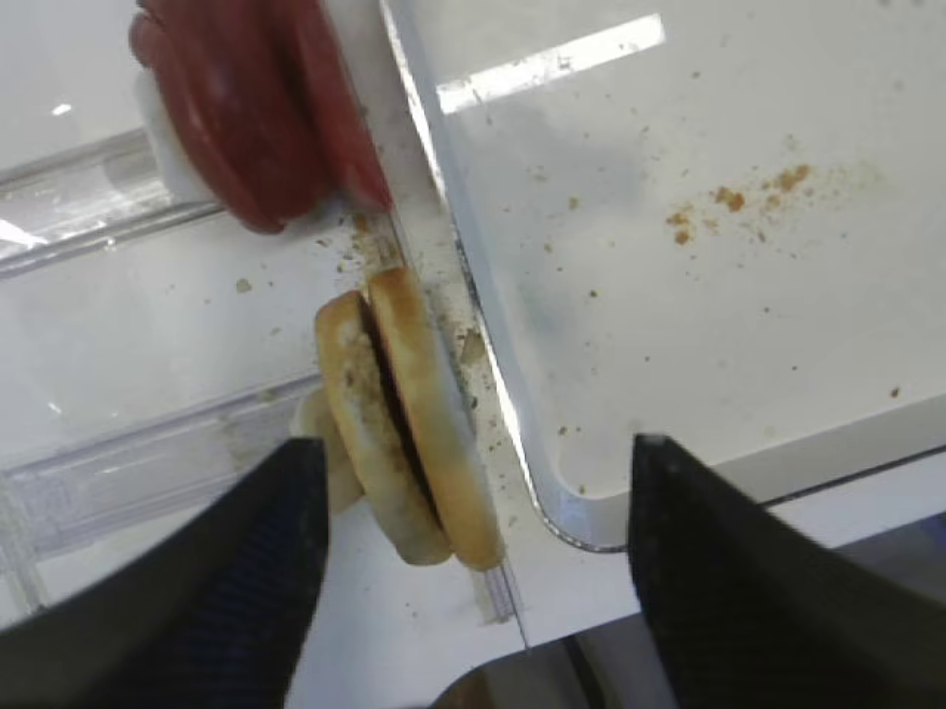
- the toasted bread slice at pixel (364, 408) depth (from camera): 0.190 m
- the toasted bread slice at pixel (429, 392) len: 0.085 m
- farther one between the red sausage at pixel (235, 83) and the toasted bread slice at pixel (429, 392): The red sausage
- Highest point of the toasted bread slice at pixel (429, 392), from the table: 0.099 m
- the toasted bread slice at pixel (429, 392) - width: 0.014 m
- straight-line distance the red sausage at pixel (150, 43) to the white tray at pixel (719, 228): 0.200 m
